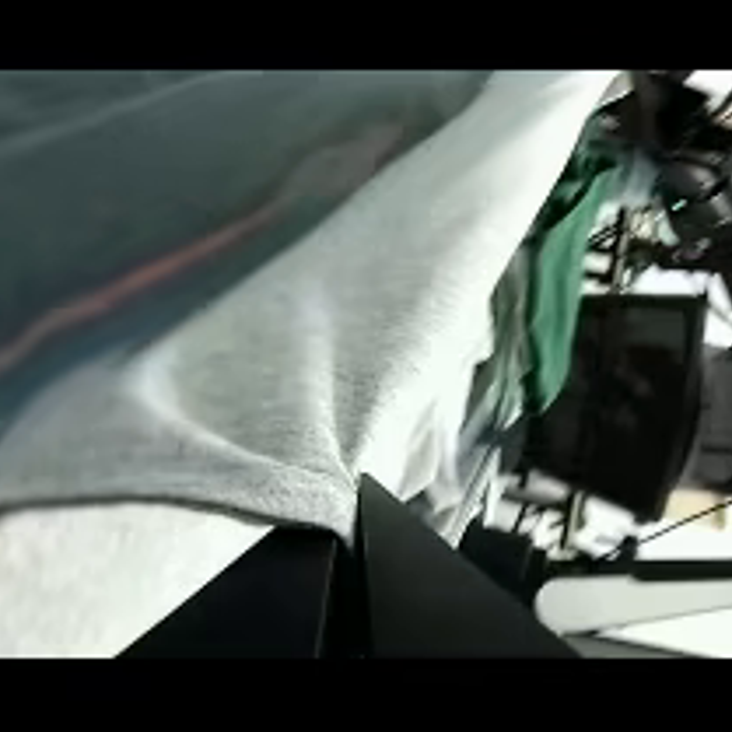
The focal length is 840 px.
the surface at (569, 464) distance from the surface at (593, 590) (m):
1.02
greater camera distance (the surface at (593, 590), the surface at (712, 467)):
surface at (712, 467)
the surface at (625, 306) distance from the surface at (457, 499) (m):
1.05
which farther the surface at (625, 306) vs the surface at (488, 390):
surface at (625, 306)
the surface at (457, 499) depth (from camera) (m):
0.89
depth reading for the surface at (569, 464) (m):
1.81
